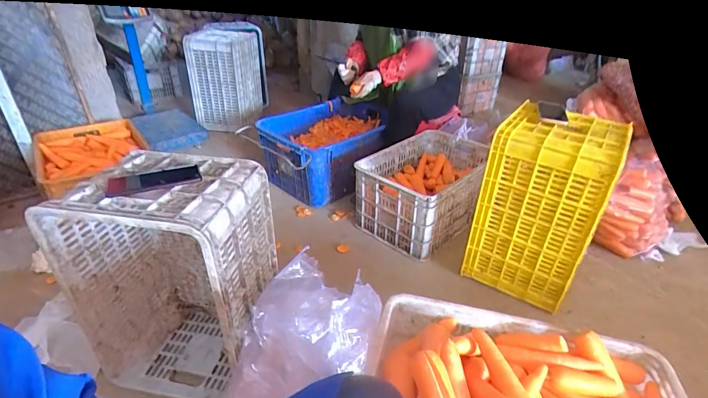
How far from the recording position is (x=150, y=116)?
224.8 centimetres

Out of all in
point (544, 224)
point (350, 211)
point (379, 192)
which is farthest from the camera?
point (350, 211)

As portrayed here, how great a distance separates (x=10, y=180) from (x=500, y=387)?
1973 mm

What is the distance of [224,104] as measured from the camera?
7.453 feet

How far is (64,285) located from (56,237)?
110 millimetres

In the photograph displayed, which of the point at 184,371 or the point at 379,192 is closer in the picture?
the point at 184,371

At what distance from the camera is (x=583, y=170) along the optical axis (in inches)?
36.95

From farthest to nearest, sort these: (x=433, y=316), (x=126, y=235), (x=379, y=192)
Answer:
(x=379, y=192) → (x=126, y=235) → (x=433, y=316)

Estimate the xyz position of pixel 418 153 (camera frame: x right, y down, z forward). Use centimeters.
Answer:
(27.5, -19.6, 162.9)

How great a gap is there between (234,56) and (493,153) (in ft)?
5.379

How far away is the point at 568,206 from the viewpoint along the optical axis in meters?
0.988

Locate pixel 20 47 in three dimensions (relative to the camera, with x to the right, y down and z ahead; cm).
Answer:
(-152.7, -69.4, 174.1)

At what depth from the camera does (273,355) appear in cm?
79.3

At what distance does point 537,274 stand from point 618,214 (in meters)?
0.465

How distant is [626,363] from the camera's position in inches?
28.44

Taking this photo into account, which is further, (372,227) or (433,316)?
(372,227)

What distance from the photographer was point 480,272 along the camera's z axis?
1.225 m

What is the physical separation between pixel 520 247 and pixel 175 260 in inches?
38.44

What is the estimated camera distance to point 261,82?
92.74 inches

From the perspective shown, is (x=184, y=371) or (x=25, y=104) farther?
(x=25, y=104)

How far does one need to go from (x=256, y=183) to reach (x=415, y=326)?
46.4 centimetres

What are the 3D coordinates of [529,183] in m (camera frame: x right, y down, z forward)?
(0.480, -0.043, 1.038)

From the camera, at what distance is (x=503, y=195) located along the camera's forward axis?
3.519 feet
